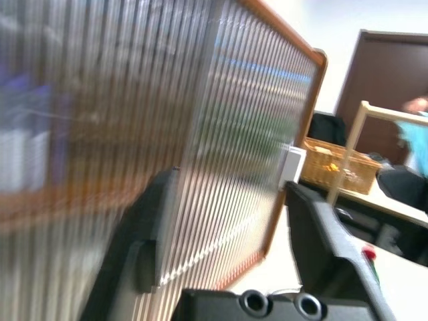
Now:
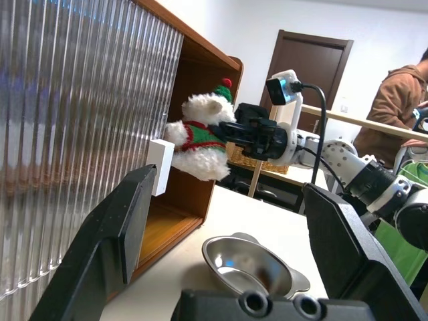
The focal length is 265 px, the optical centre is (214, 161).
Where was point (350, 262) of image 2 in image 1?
on the gripper
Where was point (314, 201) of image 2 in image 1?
on the gripper
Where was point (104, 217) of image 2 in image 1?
on the gripper
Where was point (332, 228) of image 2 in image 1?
on the gripper
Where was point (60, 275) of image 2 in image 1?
on the gripper
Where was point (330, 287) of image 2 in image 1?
on the gripper
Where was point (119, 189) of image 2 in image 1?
on the gripper
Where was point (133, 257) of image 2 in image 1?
on the gripper
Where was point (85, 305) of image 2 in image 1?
on the gripper
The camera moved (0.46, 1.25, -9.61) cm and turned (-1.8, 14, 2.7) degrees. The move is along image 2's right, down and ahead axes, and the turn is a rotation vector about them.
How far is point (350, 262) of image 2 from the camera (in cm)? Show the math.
In image 1: it moves with the camera, so can't triangulate
Depth by eye: about 7.5 cm
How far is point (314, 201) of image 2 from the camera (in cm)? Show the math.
In image 1: it moves with the camera, so can't triangulate
Depth by eye: about 10.0 cm
